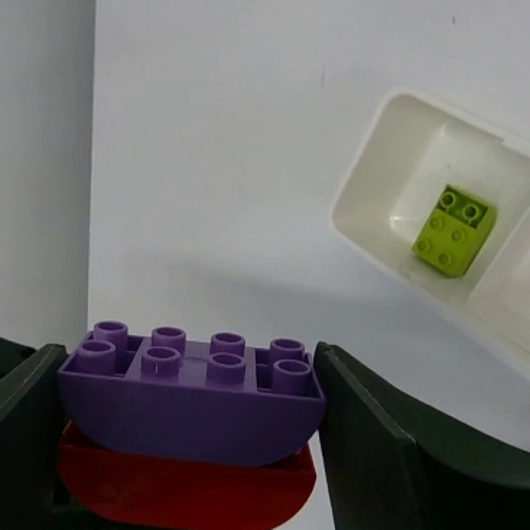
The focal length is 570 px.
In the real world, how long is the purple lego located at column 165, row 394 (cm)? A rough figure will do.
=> 6
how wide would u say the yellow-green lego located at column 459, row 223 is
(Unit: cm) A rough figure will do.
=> 4
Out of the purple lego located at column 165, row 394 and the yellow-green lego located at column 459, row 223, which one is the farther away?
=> yellow-green lego
